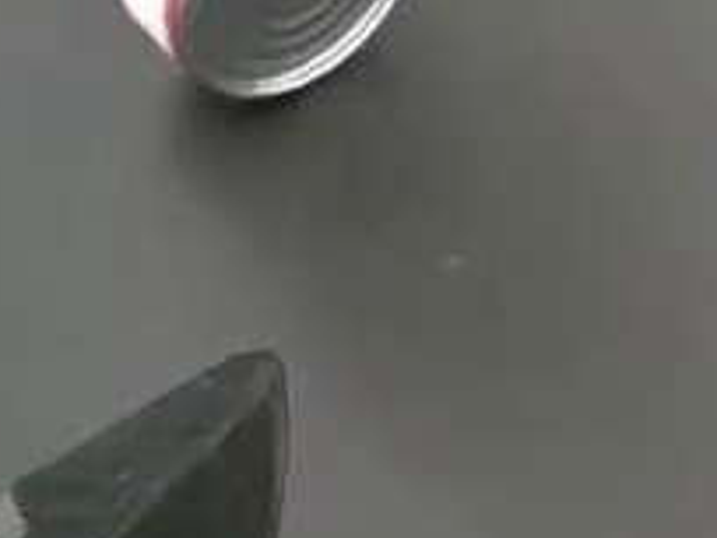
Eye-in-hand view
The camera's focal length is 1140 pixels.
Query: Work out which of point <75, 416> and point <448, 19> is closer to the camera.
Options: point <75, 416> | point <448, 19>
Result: point <75, 416>
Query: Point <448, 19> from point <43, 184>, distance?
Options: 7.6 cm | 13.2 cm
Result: 13.2 cm
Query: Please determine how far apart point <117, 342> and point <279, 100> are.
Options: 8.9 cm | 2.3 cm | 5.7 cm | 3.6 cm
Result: 8.9 cm
